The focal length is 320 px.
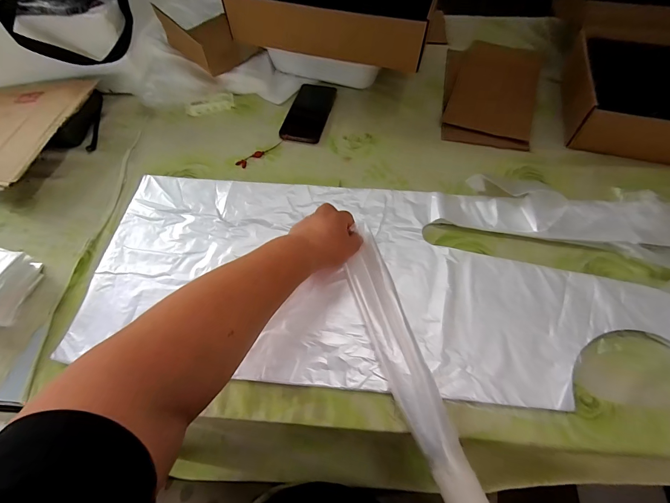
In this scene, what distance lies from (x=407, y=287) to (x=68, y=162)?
63.9 centimetres

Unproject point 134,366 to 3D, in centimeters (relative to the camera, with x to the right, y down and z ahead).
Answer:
(-13.0, 7.5, 21.1)

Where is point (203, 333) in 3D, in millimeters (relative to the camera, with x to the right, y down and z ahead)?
(-101, 63, 249)

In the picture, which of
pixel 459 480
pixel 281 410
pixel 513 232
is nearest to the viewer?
pixel 459 480

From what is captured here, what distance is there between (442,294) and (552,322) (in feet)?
0.46

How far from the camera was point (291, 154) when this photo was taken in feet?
1.91

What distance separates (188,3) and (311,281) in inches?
27.84

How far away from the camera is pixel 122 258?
48.0cm

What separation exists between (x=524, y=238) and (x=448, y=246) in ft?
0.38

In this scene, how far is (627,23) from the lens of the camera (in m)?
0.91

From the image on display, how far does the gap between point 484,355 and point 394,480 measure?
218mm

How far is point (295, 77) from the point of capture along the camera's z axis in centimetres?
68.7

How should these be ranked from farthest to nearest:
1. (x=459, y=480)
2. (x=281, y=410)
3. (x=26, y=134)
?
(x=26, y=134), (x=281, y=410), (x=459, y=480)

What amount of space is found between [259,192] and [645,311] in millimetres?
564

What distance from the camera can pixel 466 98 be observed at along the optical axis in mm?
629

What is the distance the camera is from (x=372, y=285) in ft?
1.42

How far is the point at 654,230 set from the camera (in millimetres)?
451

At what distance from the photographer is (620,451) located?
13.58 inches

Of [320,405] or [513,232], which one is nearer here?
[320,405]

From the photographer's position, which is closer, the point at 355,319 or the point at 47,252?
the point at 355,319

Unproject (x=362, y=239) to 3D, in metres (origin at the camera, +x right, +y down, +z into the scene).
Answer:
(0.041, -0.017, 0.474)

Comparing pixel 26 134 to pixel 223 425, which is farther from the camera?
pixel 26 134

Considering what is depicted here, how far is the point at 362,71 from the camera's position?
2.150 feet
